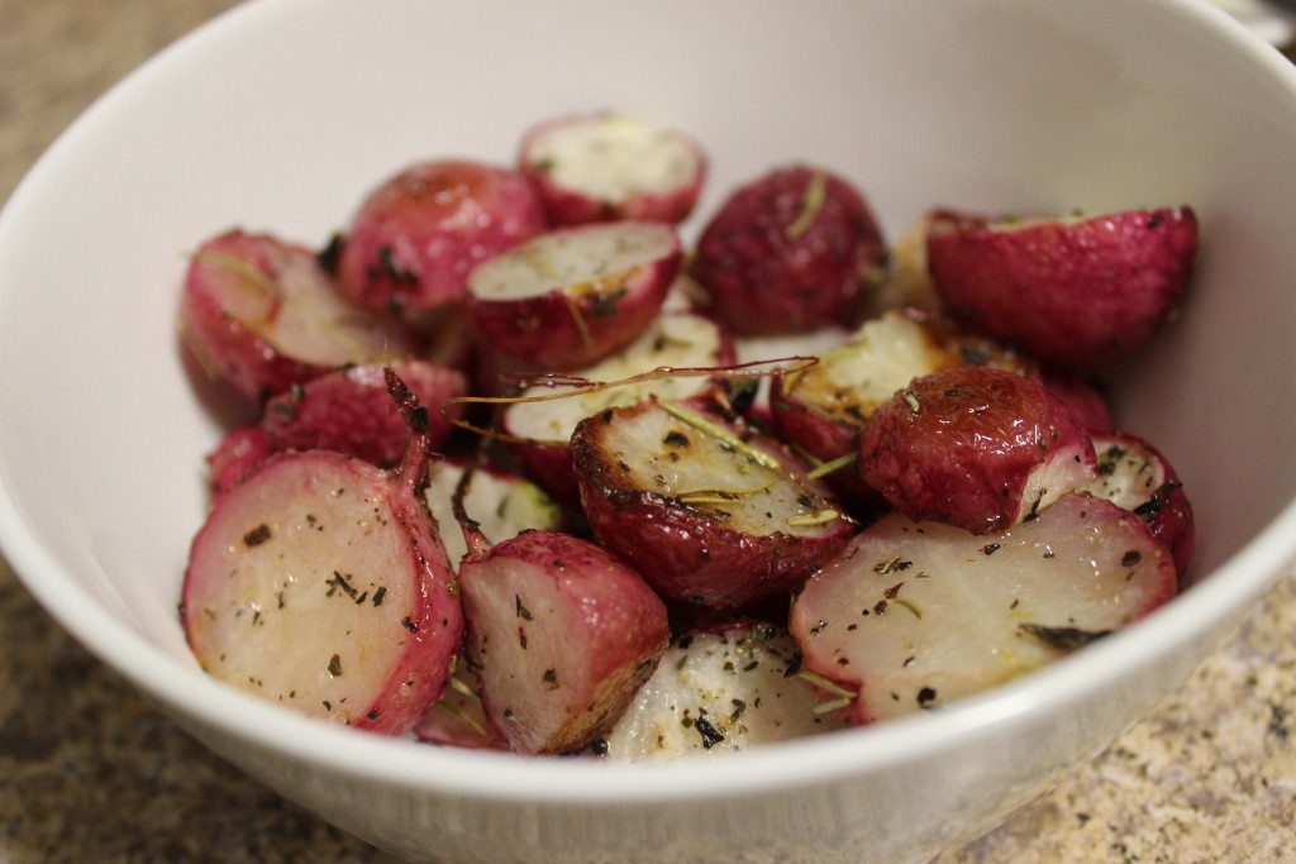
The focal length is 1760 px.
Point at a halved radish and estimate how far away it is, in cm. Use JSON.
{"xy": [972, 604], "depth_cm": 18.6}
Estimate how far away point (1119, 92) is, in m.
0.242
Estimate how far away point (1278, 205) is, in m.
0.212
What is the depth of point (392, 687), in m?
0.191
